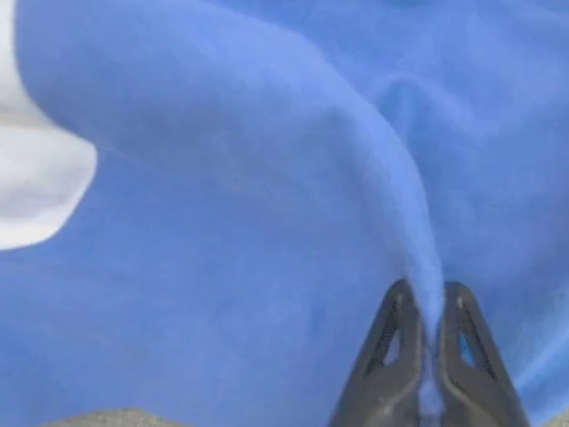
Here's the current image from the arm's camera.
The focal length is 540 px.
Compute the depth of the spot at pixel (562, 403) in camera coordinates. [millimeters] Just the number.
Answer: 107
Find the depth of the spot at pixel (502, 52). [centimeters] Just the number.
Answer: 12.4
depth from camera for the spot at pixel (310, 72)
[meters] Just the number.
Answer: 0.122
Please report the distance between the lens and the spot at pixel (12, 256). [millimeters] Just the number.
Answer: 154
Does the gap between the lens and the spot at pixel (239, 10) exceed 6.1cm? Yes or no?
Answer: yes
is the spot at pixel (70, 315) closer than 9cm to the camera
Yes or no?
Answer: no
